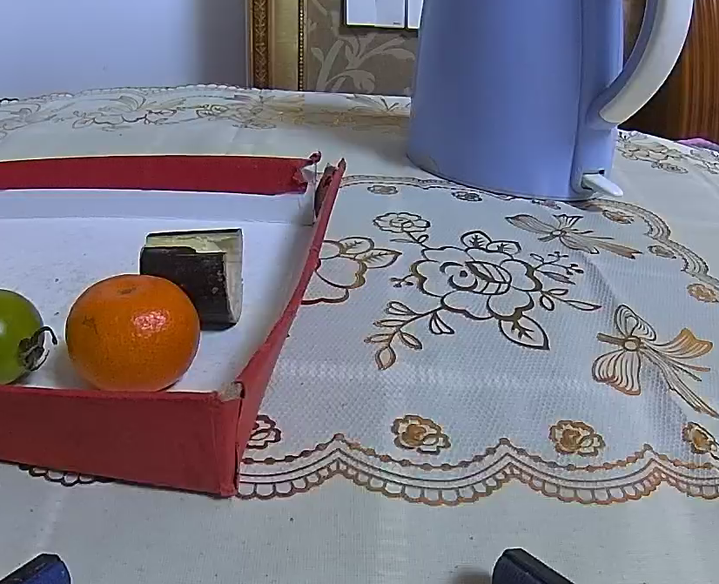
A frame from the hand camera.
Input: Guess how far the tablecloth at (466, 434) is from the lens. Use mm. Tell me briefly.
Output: Looks like 196 mm.
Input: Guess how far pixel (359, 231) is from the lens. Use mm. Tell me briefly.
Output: Looks like 329 mm.
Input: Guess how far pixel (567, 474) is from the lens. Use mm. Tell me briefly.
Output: Looks like 182 mm.
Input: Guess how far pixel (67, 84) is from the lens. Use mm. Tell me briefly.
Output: Looks like 892 mm.
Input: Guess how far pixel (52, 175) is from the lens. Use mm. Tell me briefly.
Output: Looks like 316 mm.
